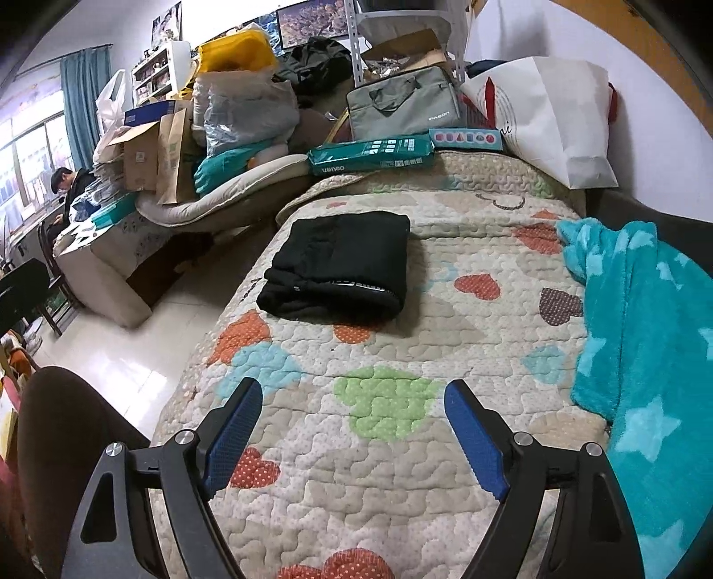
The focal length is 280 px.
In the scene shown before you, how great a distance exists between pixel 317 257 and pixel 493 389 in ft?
0.83

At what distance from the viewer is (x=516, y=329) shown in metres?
0.28

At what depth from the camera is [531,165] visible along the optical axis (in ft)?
1.76

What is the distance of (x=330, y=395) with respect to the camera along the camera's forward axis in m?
0.25

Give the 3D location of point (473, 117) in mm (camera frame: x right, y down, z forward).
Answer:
(361, -563, 611)

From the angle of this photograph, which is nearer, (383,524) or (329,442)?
(383,524)

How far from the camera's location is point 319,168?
2.180ft

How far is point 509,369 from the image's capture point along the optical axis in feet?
0.79

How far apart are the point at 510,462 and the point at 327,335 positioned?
259 millimetres

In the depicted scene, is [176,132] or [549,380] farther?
[176,132]

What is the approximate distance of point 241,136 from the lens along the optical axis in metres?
0.67

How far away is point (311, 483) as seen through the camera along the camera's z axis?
182 millimetres

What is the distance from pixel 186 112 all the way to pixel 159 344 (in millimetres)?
866

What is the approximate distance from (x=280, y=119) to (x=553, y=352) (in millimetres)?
994

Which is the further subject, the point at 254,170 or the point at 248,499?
the point at 254,170

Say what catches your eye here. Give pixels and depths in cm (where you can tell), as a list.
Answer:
- quilt (379, 445): 20.2 cm
- green package (369, 156): 61.2 cm
- teal star blanket (641, 356)

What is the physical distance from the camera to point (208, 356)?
1.035ft

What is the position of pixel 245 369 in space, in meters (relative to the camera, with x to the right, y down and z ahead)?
(-0.119, 0.071, 0.282)
